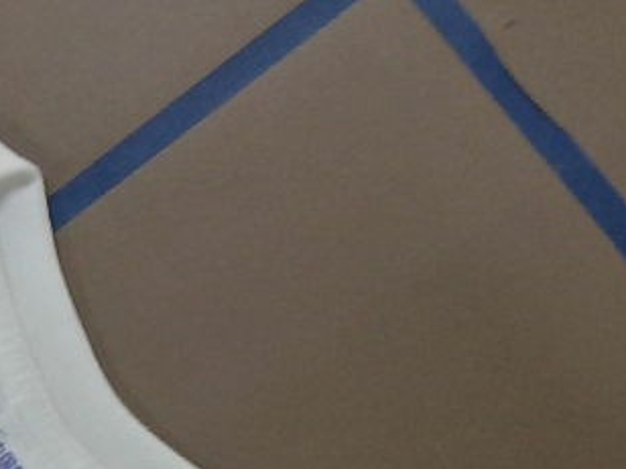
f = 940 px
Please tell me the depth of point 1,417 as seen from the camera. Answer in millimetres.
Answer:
262
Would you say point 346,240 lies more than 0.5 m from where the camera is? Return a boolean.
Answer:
false
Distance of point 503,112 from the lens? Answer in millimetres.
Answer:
272
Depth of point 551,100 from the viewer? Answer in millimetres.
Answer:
272
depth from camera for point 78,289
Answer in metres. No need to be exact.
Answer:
0.27
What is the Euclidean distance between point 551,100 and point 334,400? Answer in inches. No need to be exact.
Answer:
4
